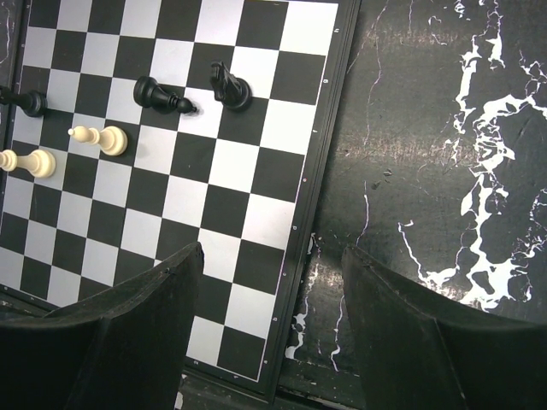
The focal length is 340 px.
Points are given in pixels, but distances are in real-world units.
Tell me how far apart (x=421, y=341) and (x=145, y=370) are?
6.7 centimetres

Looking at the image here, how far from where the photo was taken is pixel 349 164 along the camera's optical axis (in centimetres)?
25.2

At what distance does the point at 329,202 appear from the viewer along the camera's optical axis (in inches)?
10.13

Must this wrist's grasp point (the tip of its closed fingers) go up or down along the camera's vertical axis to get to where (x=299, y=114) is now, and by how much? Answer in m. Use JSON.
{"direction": "up", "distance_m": 0.088}

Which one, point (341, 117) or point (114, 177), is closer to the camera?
point (341, 117)

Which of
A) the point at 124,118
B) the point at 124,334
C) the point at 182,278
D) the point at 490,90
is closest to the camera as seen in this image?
the point at 124,334

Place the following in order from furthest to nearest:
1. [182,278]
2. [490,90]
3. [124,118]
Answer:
[124,118] → [490,90] → [182,278]

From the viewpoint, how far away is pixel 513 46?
22.1 cm

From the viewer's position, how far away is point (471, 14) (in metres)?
0.227

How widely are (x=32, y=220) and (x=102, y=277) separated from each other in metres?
0.094

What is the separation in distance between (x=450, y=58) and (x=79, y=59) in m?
0.305

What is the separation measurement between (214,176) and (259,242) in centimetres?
6.2

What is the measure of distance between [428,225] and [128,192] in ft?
0.786

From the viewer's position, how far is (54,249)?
309 millimetres

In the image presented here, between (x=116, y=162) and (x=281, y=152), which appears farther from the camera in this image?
(x=116, y=162)

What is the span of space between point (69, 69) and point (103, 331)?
315 mm

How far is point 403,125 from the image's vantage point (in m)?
0.241

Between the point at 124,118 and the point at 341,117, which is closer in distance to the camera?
the point at 341,117

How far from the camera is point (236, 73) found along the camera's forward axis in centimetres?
25.3

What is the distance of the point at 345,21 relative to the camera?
9.04 inches

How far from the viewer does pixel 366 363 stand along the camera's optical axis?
0.359 ft

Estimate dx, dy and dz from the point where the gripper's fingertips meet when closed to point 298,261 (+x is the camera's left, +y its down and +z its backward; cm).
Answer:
(-2.0, 1.9, -9.7)

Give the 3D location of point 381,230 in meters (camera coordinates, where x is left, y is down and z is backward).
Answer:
(-0.080, 0.016, -0.248)

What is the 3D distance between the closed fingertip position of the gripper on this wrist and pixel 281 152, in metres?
0.115

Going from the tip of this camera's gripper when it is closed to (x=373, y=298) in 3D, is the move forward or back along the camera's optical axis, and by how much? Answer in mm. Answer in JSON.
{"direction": "back", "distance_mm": 48}

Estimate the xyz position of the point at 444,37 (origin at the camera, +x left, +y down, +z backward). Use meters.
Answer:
(-0.119, -0.120, -0.232)

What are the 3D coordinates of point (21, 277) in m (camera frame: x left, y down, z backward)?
(0.245, 0.067, -0.322)
